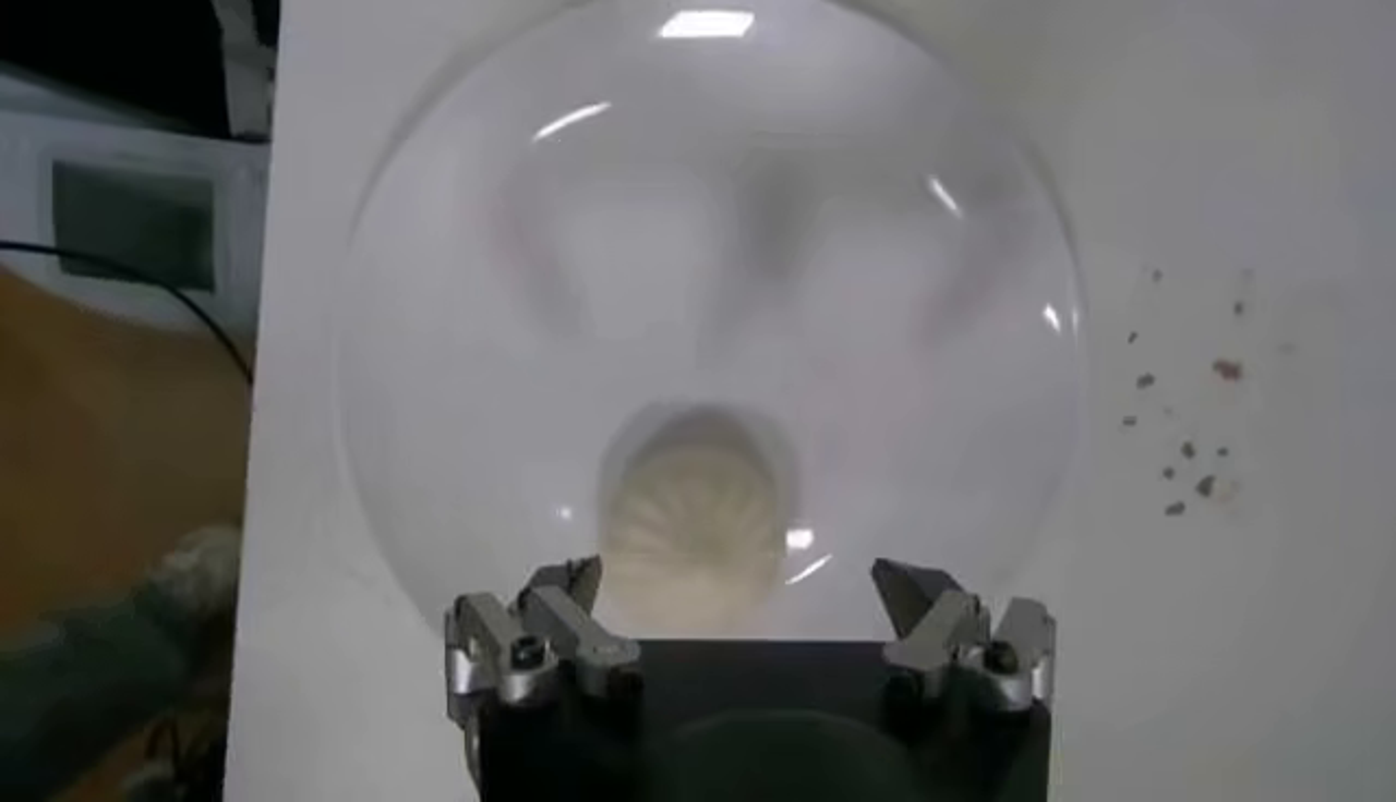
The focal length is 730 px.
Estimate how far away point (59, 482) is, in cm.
102.4
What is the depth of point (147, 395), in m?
1.020
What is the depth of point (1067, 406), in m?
0.312
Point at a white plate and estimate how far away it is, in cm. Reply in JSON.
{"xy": [705, 210], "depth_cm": 30.8}
